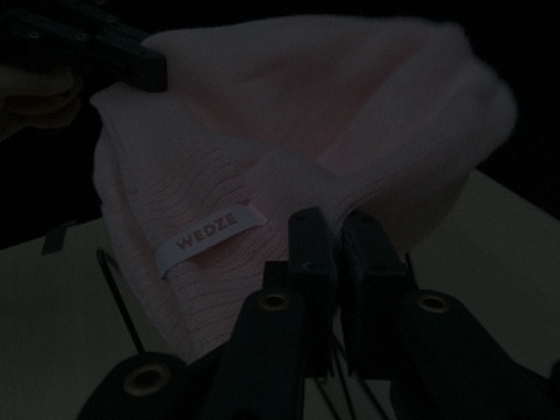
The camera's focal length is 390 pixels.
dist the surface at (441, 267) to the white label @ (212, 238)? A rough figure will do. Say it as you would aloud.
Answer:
thirty centimetres
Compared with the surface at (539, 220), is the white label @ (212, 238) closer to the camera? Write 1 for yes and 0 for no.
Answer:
1
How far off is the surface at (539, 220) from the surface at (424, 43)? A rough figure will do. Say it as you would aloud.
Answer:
thirty-three centimetres
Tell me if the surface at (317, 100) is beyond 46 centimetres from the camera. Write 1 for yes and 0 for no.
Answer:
0
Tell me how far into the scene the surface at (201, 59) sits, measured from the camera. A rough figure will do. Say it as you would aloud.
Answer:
twenty-one centimetres
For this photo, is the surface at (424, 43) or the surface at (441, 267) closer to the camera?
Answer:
the surface at (424, 43)
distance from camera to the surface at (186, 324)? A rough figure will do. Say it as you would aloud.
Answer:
twelve centimetres
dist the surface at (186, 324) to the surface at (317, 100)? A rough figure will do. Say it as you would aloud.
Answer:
twelve centimetres
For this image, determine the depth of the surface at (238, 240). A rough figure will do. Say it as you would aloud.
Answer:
fourteen centimetres
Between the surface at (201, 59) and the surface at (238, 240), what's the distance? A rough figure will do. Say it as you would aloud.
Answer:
twelve centimetres
